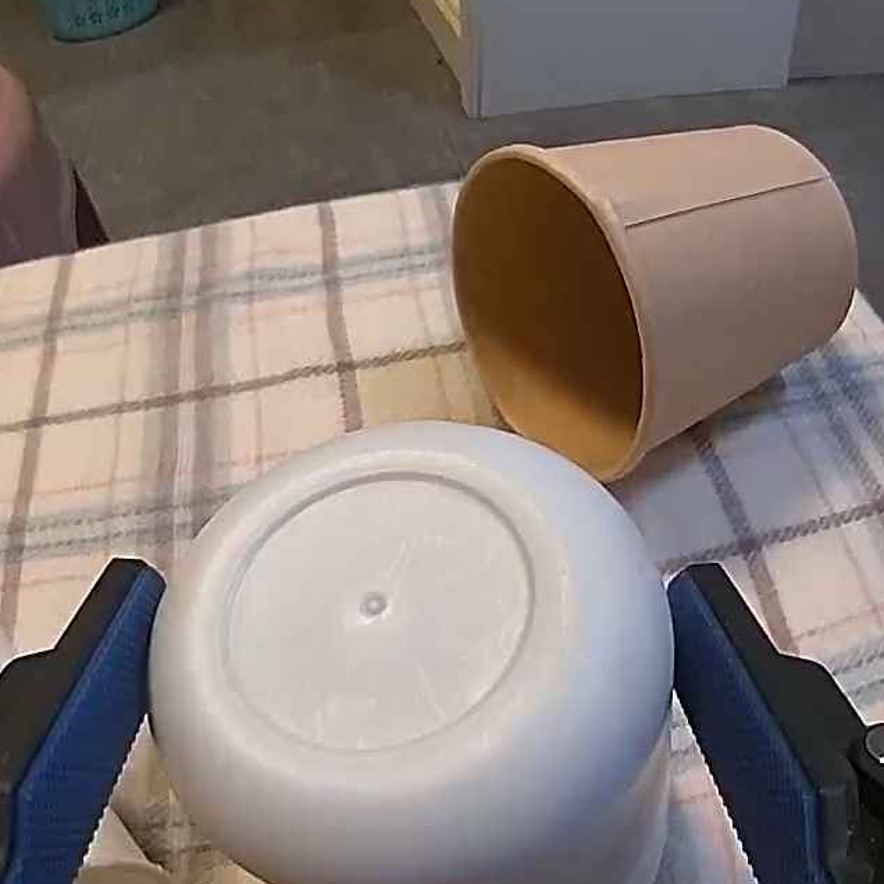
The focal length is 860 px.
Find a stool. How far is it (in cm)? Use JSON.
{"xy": [25, 209], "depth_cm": 51.0}
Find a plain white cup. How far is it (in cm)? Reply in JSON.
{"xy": [412, 653], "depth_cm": 9.0}
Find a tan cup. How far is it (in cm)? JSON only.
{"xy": [635, 284], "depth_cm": 17.7}
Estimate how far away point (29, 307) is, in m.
0.304
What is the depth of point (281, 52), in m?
1.659
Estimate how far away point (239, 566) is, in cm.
10.0
